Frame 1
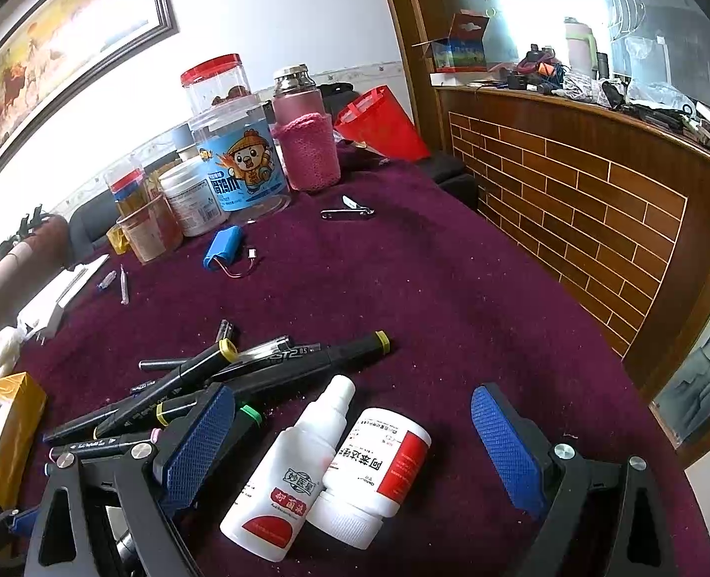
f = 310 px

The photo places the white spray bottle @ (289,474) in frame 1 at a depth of 11 centimetres.
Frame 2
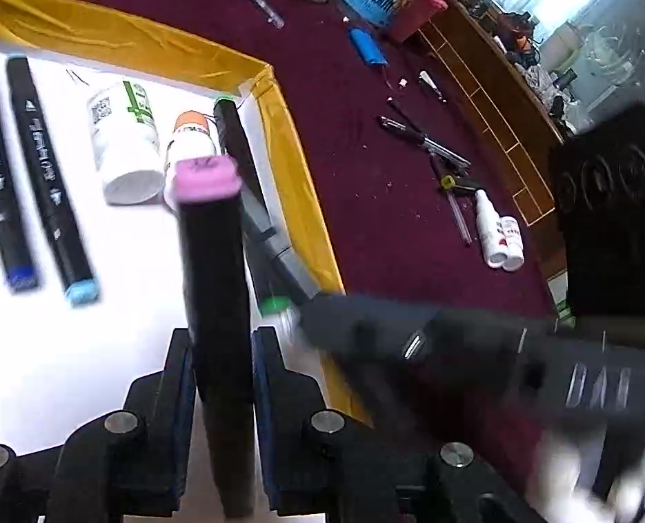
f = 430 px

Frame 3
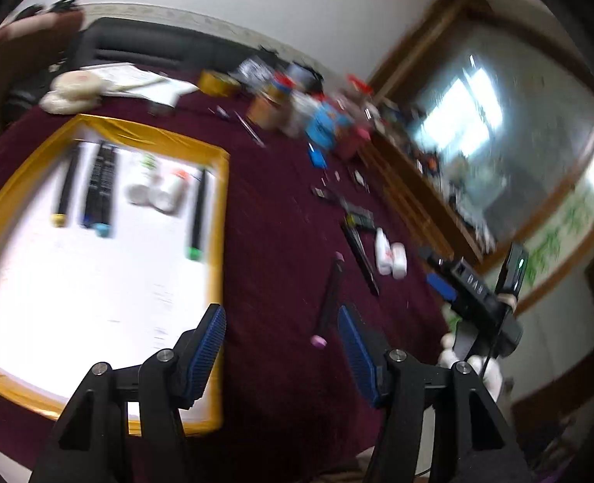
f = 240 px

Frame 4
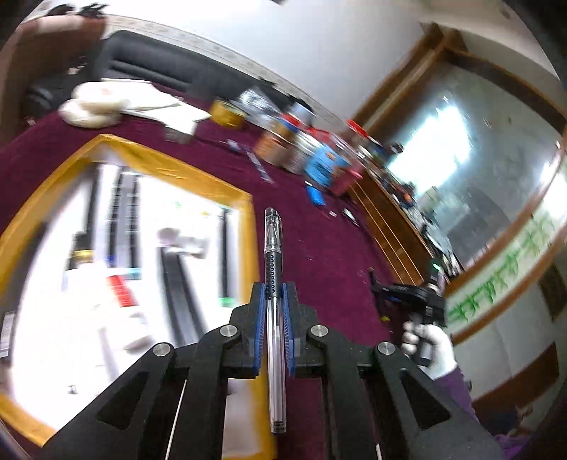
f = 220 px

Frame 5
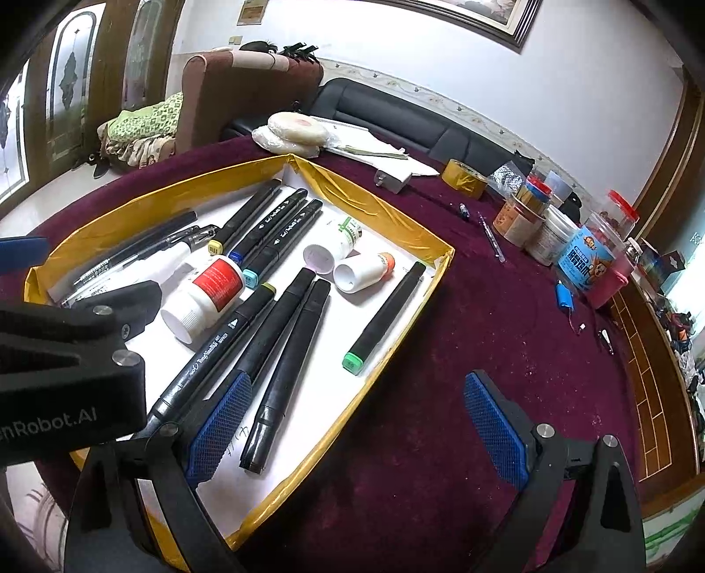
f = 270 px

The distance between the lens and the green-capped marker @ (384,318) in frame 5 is 21 centimetres.
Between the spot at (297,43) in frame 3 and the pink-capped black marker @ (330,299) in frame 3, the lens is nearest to the pink-capped black marker @ (330,299) in frame 3.
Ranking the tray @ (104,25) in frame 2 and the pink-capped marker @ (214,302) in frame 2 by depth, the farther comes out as the tray.
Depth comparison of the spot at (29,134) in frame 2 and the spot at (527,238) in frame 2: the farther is the spot at (527,238) in frame 2.
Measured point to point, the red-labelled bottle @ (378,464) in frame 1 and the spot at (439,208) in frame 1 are 24 centimetres apart.
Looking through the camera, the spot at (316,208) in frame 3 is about 42 centimetres away.
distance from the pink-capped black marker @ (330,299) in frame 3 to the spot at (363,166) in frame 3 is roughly 56 centimetres
